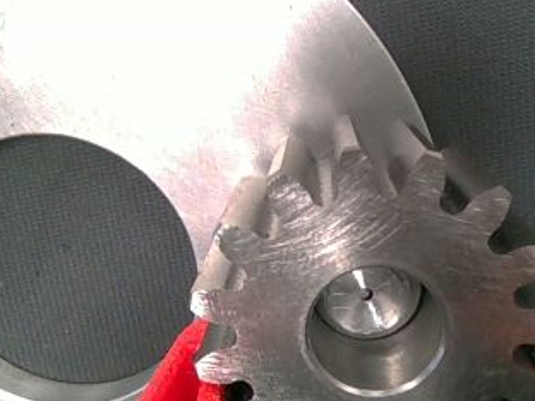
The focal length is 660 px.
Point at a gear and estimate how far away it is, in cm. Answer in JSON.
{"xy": [372, 371], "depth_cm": 7.8}
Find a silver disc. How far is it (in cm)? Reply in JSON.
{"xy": [110, 9], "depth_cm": 10.2}
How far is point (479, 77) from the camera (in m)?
0.11
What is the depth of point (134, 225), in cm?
11.6
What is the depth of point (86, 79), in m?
0.10
